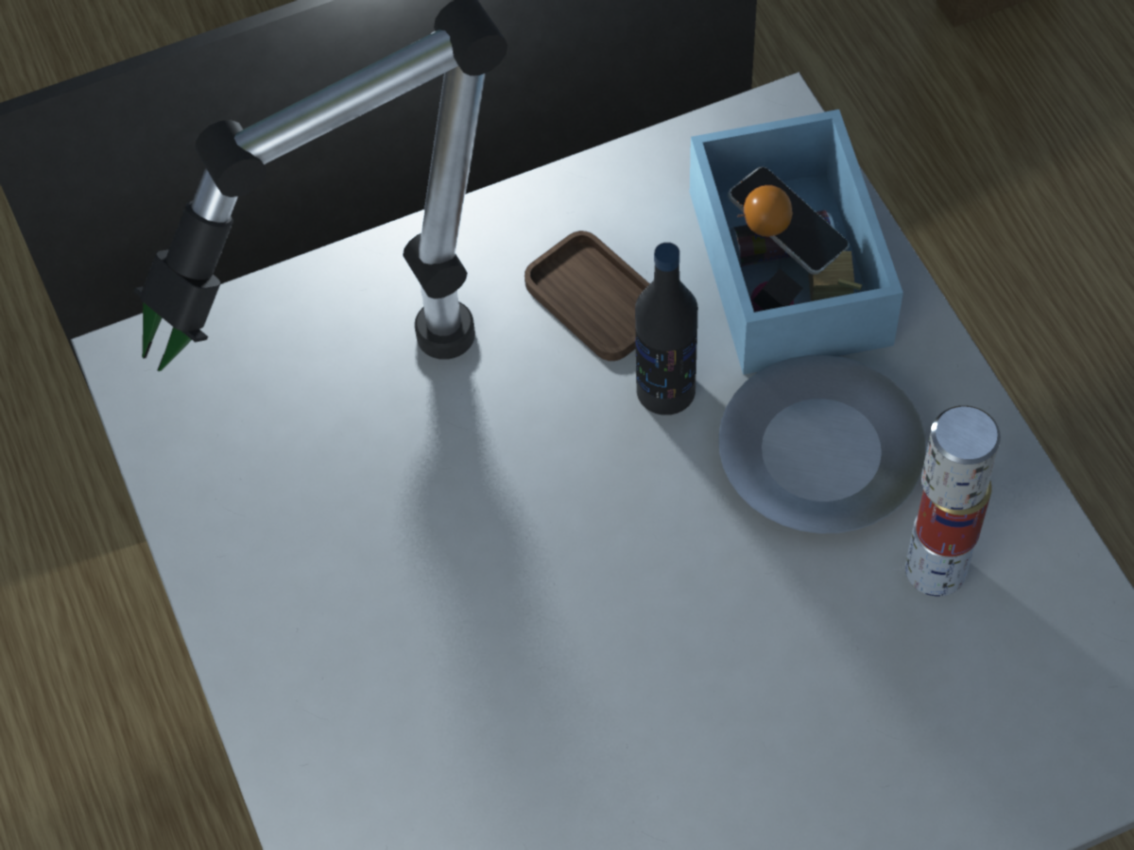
In this image, the depth of the plate at (x=822, y=444) is roughly two hundred sixty-seven centimetres.
In the real scene, the plate at (x=822, y=444) and the tray at (x=589, y=293) are separated by thirty-eight centimetres, point to point.
The distance between the lens and the can at (x=960, y=457) is two hundred twenty-eight centimetres.
